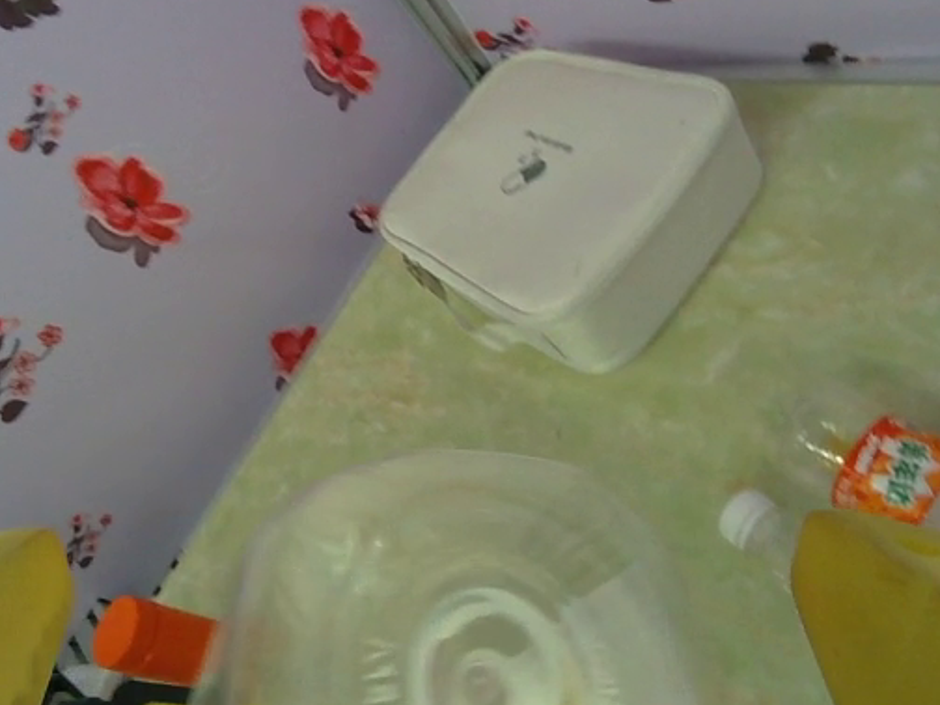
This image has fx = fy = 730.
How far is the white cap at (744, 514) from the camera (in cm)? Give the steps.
True span ~ 3.2 cm
Opposite edges: (725, 539), (761, 494)
Span in the image = sqrt((761 - 725)**2 + (539 - 494)**2) = 58 px
Depth = focal length * true span / span in the image = 730 * 3.2 / 58 = 40.3 cm
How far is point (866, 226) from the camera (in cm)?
48.7
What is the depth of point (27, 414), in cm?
66.2
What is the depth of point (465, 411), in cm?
60.1
